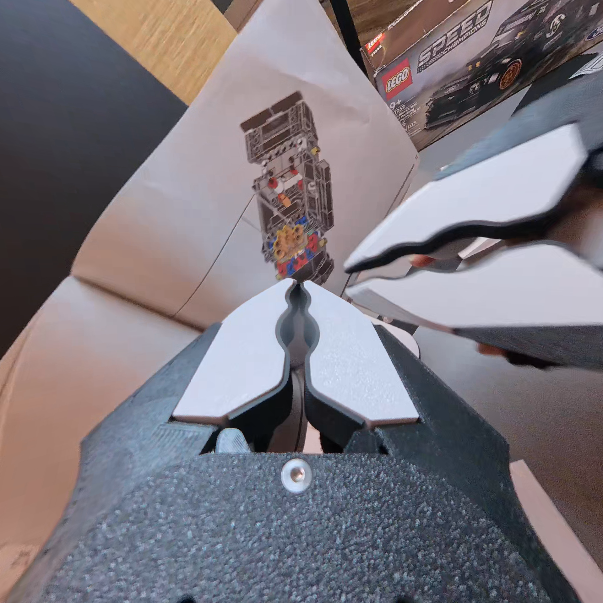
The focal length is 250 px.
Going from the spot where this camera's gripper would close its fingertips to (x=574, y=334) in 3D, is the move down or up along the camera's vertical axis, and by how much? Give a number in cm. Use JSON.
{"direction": "down", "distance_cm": 1.9}

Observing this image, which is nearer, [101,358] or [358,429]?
[358,429]

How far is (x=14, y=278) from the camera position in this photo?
0.331 feet

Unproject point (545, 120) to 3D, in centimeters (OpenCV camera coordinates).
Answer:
(8.1, -6.0, 8.4)

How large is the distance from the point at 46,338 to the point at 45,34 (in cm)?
11.4

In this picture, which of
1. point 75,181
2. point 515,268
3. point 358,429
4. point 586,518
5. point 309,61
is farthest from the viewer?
point 586,518

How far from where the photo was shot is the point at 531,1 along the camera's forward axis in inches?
9.88

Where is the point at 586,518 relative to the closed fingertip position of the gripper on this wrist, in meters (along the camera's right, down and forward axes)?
(0.203, 0.163, 0.035)

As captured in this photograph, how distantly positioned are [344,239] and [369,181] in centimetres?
3.8

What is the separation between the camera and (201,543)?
0.041m

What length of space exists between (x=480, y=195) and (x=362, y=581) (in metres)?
0.113

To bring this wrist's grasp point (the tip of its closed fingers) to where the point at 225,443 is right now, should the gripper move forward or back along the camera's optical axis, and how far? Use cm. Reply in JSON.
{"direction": "back", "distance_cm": 8.6}

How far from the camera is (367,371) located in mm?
76

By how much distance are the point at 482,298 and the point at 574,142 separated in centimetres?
5.4

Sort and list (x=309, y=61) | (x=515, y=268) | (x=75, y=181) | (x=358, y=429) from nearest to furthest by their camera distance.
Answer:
1. (x=358, y=429)
2. (x=515, y=268)
3. (x=75, y=181)
4. (x=309, y=61)

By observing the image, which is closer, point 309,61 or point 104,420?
point 104,420

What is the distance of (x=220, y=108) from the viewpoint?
114mm

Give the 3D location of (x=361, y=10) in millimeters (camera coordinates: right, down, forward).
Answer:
(533, -2567, 2231)

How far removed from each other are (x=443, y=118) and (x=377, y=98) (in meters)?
0.281

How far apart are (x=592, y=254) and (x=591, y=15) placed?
1.337ft

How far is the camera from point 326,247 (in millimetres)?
148

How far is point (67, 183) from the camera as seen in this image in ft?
0.341

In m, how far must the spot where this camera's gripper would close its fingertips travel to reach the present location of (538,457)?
0.240

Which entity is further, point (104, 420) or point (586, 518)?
point (586, 518)

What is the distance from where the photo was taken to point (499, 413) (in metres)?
0.225

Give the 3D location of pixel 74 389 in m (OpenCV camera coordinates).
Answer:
(-0.089, 0.035, 0.100)

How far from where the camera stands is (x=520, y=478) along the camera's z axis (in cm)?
19.8
